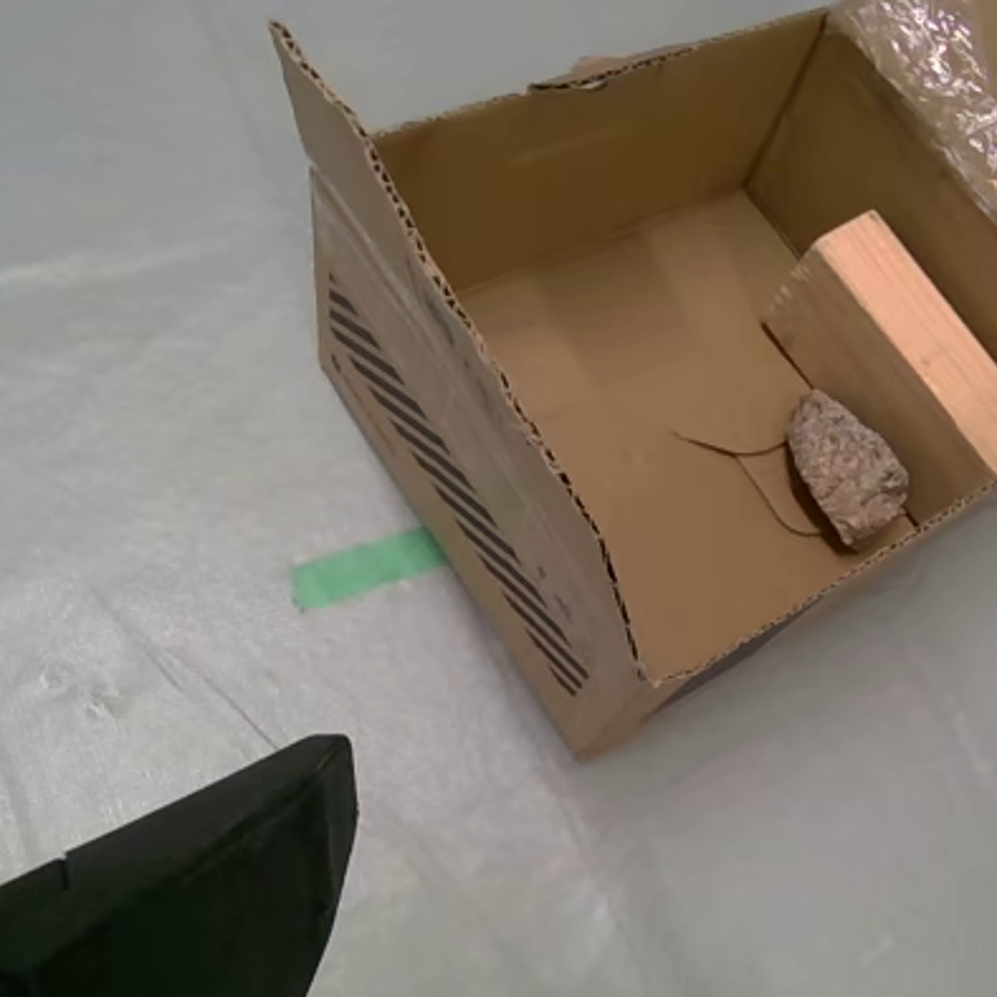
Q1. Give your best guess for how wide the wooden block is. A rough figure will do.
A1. 6 cm

